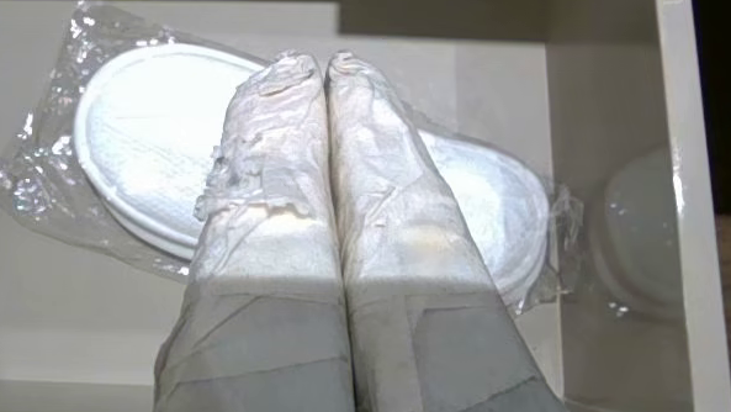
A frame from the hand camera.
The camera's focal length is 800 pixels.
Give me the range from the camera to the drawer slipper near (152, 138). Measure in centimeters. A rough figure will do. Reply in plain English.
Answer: Along the camera's viewing axis, the drawer slipper near (152, 138) is 45 centimeters out.
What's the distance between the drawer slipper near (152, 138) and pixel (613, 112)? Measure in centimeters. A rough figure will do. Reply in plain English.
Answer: The actual distance between the drawer slipper near (152, 138) and pixel (613, 112) is close to 25 centimeters.
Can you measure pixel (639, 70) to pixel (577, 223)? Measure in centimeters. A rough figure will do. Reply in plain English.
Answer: A straight line from pixel (639, 70) to pixel (577, 223) would be 10 centimeters long.
